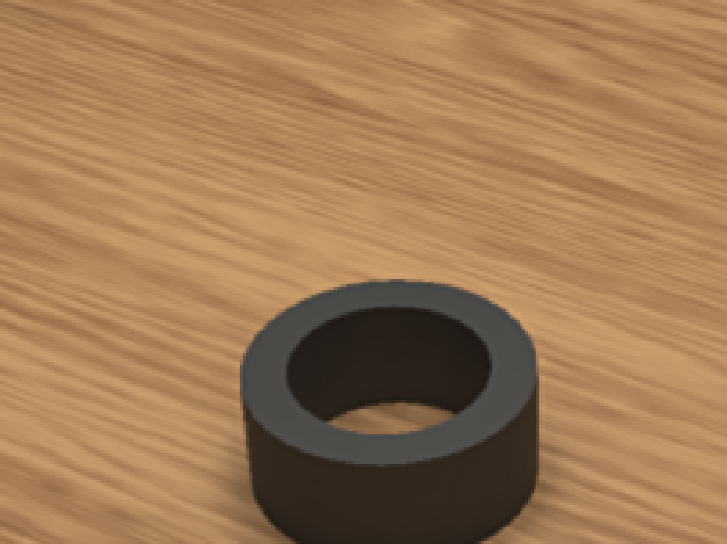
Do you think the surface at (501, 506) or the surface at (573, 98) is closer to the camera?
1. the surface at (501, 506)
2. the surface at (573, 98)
1.
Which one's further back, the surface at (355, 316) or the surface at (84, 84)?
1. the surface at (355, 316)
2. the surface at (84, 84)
2.
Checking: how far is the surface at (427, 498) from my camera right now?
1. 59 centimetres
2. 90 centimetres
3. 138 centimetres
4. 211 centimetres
2.
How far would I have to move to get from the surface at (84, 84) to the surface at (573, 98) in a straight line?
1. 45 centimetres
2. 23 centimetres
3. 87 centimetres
2.
